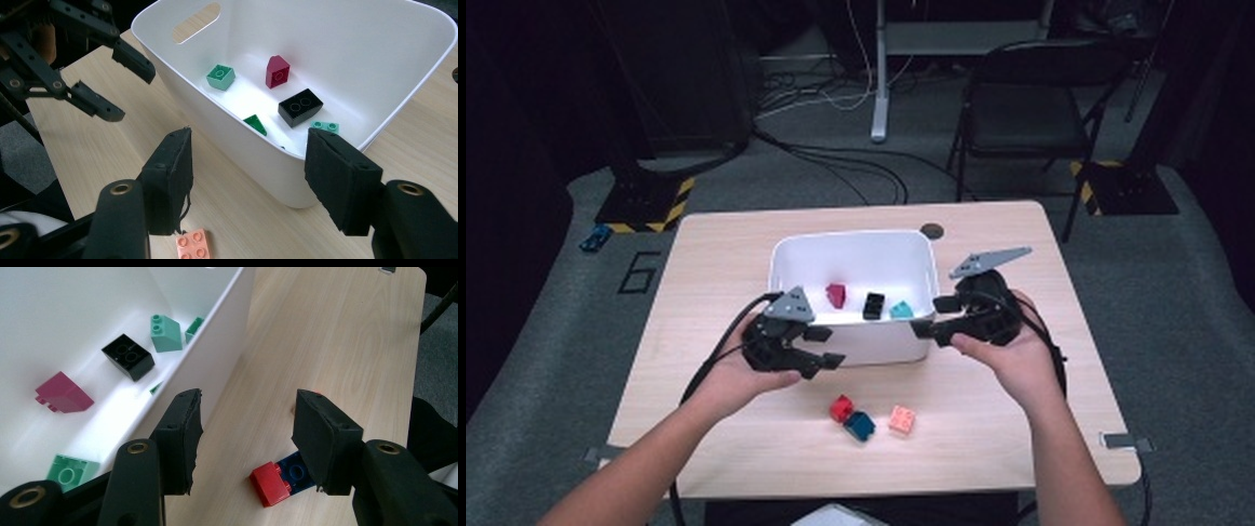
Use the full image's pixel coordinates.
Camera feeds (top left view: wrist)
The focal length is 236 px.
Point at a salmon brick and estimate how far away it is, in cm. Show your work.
Position in the image: (193, 245)
Endpoints: (177, 247), (207, 242)
Size in the image = √((207 - 177)² + (247 - 242)²) = 30 px
Physical size ≈ 3.2 cm
Distance from the camera = focal length · physical size / size in the image = 236 · 3.2 / 30 = 25.2 cm
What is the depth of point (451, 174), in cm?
25.8
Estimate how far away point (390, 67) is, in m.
0.24
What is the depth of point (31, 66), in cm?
15.9
